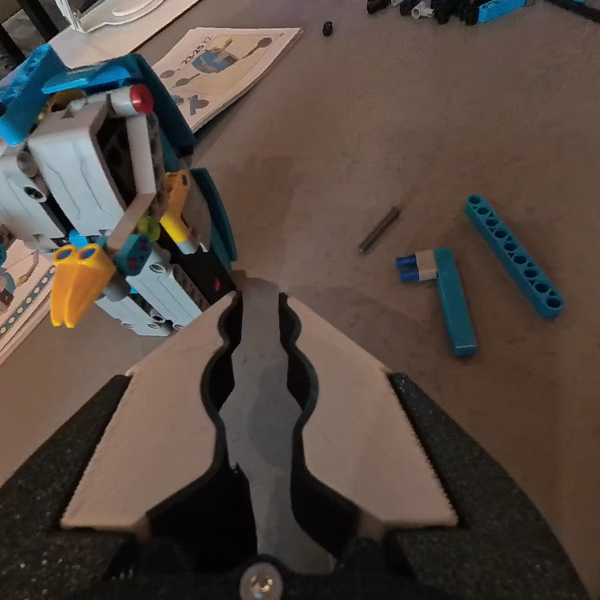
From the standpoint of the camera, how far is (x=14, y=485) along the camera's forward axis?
6.1cm

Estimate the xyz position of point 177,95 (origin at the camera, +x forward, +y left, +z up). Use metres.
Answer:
(0.324, 0.102, 0.162)

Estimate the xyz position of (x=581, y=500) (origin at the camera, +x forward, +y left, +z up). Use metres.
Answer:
(0.133, -0.093, -0.068)

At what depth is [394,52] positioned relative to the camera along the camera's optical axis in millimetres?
303

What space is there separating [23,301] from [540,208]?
0.300m

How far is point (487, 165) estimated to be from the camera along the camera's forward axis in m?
0.224

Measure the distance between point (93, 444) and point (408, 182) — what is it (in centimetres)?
20.9

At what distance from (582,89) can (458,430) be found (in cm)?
24.2

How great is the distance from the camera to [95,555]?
2.07 inches

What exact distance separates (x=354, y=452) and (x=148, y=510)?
0.038 meters

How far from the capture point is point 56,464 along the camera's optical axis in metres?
0.066

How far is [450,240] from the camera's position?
203mm

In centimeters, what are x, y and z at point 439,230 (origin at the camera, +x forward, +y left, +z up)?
(20.8, -6.9, 3.3)

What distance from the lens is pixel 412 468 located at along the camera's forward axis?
7.2cm

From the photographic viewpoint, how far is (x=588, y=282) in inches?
6.93

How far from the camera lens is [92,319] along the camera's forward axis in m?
0.226

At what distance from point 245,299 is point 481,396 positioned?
0.120 meters
